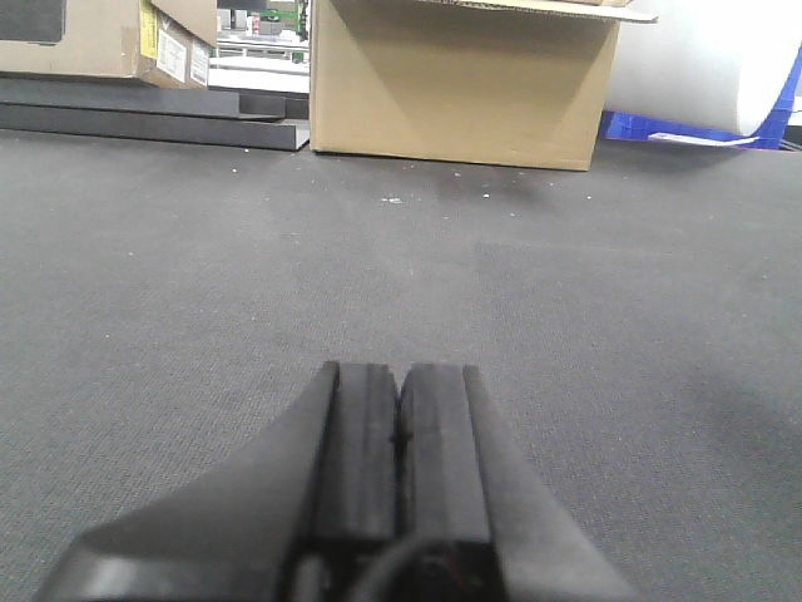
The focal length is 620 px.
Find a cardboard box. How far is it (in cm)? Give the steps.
Location: (474, 80)
Endpoints: (312, 68), (605, 88)
Size in pixels = √((605 − 312)² + (88 − 68)²) = 294 px
Actual size ≈ 43.9 cm
Depth = focal length × actual size ÷ size in pixels = 620 × 43.9 ÷ 294 = 92.6 cm
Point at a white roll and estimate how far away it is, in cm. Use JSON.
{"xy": [708, 68], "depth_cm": 102.1}
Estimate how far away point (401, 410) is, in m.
0.102
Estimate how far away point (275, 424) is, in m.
0.095
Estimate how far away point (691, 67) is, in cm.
103.7
